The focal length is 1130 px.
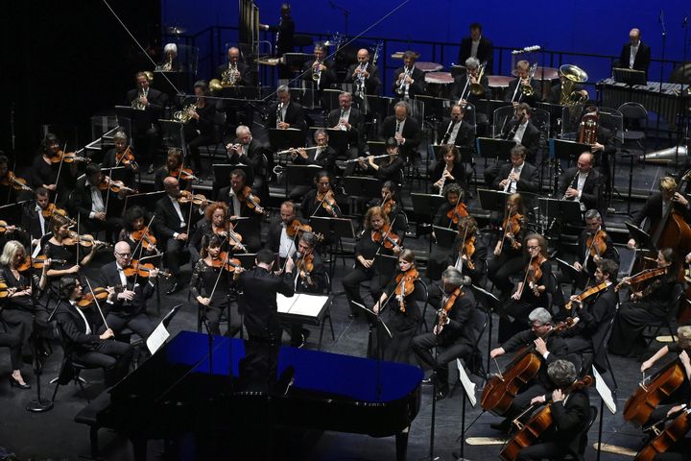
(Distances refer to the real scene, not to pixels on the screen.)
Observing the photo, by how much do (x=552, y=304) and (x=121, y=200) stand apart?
5363 millimetres

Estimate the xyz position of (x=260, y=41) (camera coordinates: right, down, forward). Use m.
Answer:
(-1.30, -2.89, 17.30)

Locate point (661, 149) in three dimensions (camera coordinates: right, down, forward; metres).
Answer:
(4.32, -1.11, 15.45)

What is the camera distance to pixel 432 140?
49.4 ft

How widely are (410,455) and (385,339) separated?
1466 millimetres

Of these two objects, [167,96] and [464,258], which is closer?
[464,258]

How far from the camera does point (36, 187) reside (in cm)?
1391

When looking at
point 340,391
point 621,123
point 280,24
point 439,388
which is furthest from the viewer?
point 280,24

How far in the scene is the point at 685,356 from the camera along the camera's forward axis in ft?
30.5

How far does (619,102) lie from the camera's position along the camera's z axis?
1495 centimetres

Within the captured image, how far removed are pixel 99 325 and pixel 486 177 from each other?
5233 mm

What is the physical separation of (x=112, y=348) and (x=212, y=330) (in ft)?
4.13

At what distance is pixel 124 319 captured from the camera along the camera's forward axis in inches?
429

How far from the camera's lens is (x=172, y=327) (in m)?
12.0

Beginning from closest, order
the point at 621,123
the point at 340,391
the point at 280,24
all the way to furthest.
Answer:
the point at 340,391
the point at 621,123
the point at 280,24

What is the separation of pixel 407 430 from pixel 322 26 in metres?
10.2

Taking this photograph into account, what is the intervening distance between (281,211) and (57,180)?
11.5ft

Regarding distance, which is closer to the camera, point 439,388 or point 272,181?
point 439,388

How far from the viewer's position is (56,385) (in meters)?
10.8

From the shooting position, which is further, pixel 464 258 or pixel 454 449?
pixel 464 258

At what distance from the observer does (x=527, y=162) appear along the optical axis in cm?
1297

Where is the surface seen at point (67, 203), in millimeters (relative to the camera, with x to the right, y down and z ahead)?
(-3330, -328, 13547)

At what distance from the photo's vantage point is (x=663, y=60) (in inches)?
605
